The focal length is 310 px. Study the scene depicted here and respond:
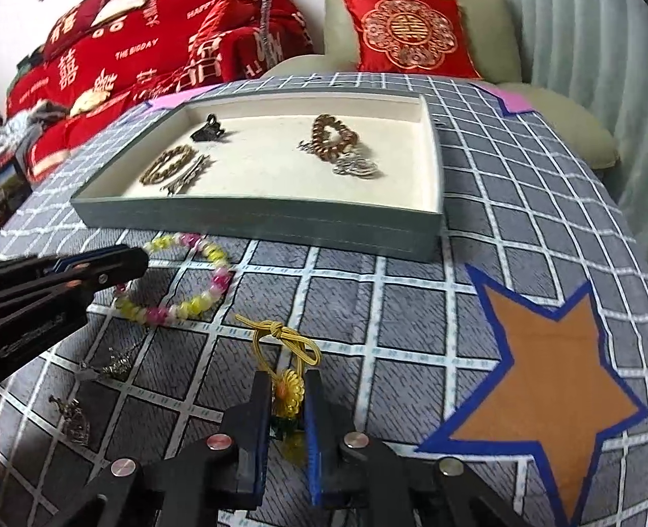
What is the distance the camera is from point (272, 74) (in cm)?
70.6

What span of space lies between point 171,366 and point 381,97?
1.011 feet

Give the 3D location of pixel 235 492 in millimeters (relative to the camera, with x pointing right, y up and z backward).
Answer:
(-19, -51, -54)

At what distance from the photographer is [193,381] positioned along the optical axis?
0.132 m

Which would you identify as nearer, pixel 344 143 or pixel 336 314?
pixel 336 314

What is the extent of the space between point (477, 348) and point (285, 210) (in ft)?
0.401

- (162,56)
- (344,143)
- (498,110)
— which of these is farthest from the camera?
(162,56)

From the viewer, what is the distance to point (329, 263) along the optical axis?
177 millimetres

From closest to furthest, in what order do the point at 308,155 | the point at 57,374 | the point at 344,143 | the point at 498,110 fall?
the point at 57,374 < the point at 344,143 < the point at 308,155 < the point at 498,110

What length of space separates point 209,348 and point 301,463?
0.073m

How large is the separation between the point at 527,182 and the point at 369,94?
0.178 meters

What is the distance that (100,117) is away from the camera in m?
0.982

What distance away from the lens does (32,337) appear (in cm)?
7.3

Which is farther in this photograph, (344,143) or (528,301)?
(344,143)

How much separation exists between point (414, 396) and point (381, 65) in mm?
1016

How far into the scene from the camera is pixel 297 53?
1207mm

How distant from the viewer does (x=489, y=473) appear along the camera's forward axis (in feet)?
0.315

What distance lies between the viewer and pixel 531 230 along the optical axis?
0.192 metres

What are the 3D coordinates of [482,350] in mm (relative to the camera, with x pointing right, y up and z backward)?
(79, -39, -136)

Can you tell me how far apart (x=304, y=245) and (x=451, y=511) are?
16.0 centimetres

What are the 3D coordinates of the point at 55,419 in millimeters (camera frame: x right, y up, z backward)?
(-153, -86, -113)

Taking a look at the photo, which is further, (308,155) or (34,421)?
(308,155)

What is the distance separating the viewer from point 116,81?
1.293m
